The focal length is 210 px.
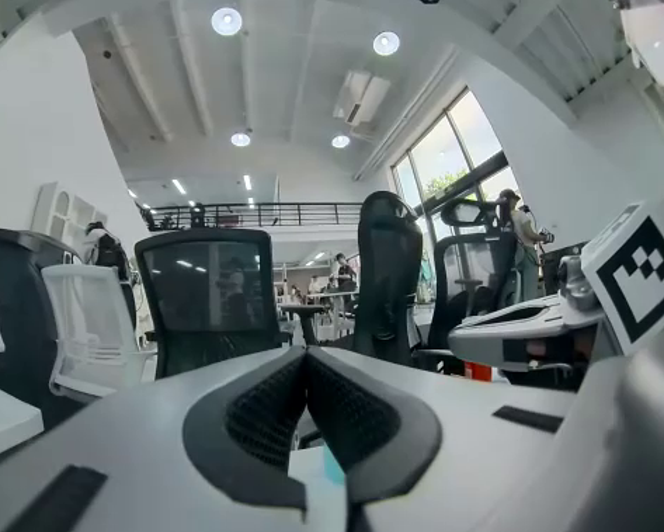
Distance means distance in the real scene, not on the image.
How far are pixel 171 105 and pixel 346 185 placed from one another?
214.67 inches

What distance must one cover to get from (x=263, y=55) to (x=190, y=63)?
1.67 metres

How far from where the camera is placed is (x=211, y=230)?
21.23 inches

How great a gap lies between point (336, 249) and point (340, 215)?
38.46 inches

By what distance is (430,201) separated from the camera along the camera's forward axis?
15.436 ft

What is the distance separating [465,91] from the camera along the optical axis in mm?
3102

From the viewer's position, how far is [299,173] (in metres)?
5.70

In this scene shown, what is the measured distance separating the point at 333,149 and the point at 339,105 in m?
1.80

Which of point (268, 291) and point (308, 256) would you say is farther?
point (308, 256)

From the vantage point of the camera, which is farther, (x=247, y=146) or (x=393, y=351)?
(x=247, y=146)

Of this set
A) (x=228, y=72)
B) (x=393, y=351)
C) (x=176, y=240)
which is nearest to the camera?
(x=176, y=240)

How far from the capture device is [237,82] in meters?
3.61

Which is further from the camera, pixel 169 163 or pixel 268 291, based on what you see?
pixel 169 163

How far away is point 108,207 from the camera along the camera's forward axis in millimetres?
1928

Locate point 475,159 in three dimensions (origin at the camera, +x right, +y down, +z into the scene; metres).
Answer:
(2.846, -1.969, 3.500)

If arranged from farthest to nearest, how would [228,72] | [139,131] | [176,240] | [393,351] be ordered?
[139,131]
[228,72]
[393,351]
[176,240]

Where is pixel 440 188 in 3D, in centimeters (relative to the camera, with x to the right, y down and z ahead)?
(251.7, -170.4, 449.9)

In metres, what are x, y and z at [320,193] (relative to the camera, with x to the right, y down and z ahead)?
(-0.300, -2.128, 5.950)

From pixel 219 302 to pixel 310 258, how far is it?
5.61 m

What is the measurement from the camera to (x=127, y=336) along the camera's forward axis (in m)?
0.54

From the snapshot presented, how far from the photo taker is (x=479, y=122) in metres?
3.15

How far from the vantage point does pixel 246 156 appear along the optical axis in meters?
5.20

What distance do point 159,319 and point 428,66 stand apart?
17.503ft
